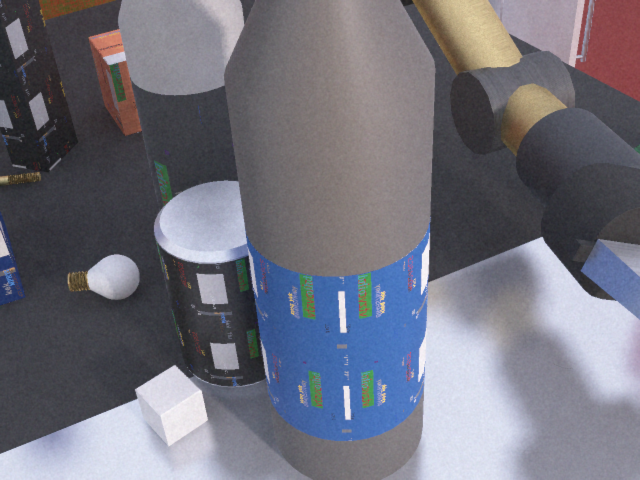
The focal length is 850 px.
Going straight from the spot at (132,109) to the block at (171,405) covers 35 centimeters.
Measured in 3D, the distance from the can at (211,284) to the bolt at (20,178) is 31 centimeters.
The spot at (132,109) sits 75 centimeters from the camera.
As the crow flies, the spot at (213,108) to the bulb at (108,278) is 14 centimeters.
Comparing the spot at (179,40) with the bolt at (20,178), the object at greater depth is the bolt at (20,178).
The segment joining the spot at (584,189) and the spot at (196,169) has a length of 24 centimeters.
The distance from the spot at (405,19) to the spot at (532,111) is 23 centimeters.
